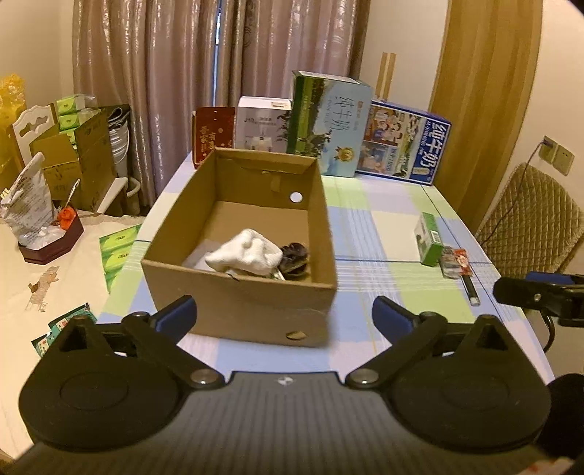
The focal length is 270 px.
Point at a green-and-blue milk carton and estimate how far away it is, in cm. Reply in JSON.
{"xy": [329, 124], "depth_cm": 65.9}
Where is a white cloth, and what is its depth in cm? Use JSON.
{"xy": [248, 252], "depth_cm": 36.4}
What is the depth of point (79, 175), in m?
0.872
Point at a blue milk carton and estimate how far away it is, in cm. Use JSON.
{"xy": [402, 146], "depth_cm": 73.1}
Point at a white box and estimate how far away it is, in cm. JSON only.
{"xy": [263, 124], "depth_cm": 65.1}
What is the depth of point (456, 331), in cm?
7.7
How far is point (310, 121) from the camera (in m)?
0.651
